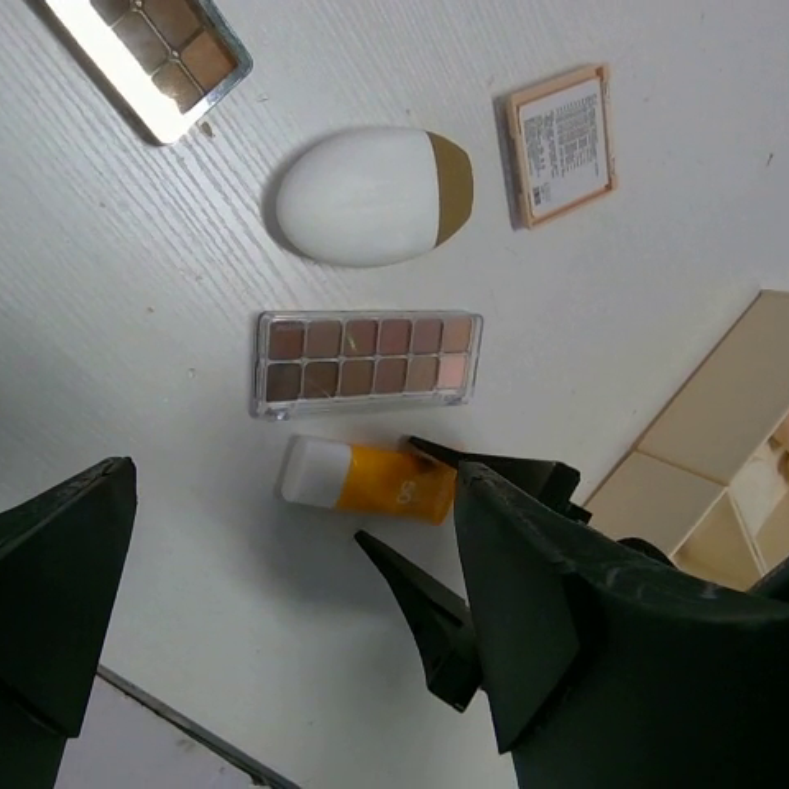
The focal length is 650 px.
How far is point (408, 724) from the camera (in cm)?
44.1
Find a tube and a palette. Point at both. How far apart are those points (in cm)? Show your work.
Tube: pixel (369, 482), depth ≈ 34.0 cm
Palette: pixel (369, 364), depth ≈ 33.5 cm
Offset in the image plane ≈ 6.2 cm
Depth offset = 34.0 − 33.5 = 0.5 cm
Distance = √(offset in the image plane² + depth offset²) = √(6.2² + 0.5²) = 6.2 cm
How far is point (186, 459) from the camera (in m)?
0.31
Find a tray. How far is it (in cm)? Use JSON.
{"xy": [715, 438], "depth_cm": 43.2}
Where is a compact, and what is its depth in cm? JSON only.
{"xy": [558, 147], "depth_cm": 34.4}
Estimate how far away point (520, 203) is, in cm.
34.8
